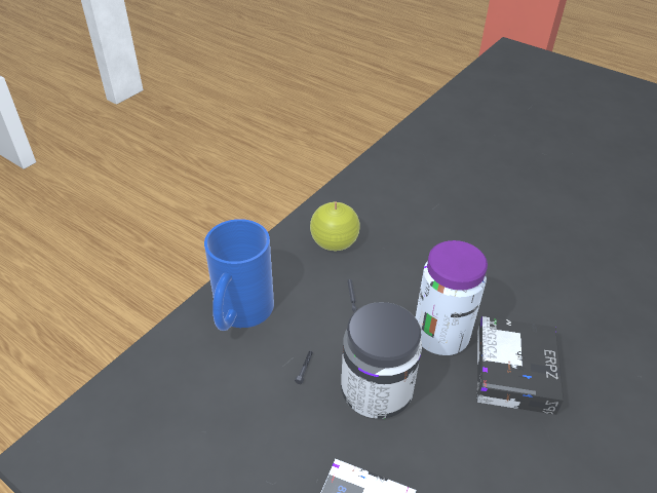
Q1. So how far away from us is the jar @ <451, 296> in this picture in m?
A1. 0.59

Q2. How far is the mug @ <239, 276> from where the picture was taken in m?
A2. 0.62

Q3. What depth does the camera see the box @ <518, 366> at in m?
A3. 0.62

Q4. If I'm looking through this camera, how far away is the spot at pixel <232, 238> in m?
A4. 0.67

